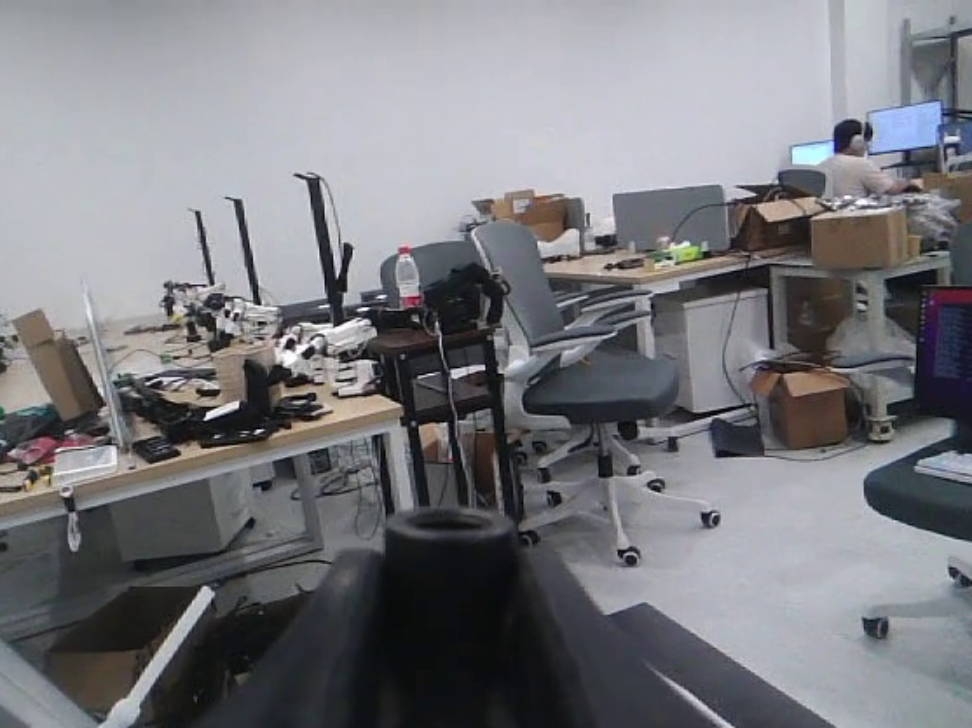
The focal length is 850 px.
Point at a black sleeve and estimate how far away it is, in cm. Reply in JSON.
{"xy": [447, 699], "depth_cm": 10.9}
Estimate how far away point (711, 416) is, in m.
3.789
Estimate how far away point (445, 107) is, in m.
4.498
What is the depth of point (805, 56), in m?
5.211
